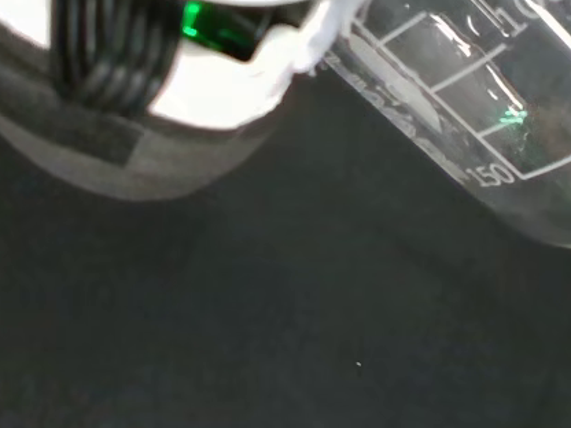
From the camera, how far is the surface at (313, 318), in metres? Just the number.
0.276

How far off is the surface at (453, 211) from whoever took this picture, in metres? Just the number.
0.298

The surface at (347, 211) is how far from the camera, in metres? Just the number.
0.279

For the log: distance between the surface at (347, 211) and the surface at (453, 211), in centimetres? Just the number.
4.4

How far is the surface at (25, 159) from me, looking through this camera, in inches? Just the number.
9.2

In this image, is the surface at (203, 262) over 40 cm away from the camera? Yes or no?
no

